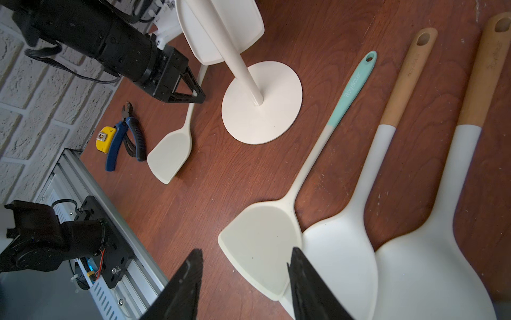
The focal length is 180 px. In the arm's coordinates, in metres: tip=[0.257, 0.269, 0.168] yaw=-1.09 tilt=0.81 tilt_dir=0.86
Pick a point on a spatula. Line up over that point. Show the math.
Spatula: pixel (258, 240)
Spot straight below the gripper: (289, 232)
Error right in the image ≈ -0.038 m
Error up in the image ≈ -0.011 m
Image right, in the arm's axes = (cos(yaw), sin(yaw)) = (cos(-1.09), sin(-1.09)) = (0.462, -0.887)
Image up, in the arm's axes = (-sin(yaw), cos(yaw)) = (0.887, 0.462)
Move = error right · image right + error up · image up = -0.038 · (0.462, -0.887) + (-0.011) · (0.887, 0.462) = (-0.027, 0.029) m
Target = tip + move = (0.257, 0.269) + (-0.027, 0.029) = (0.230, 0.298) m
Distance to move = √((-0.027)² + 0.029²) = 0.040 m
Lined up to begin with (within 0.02 m)? 0.040 ≥ 0.02, so no
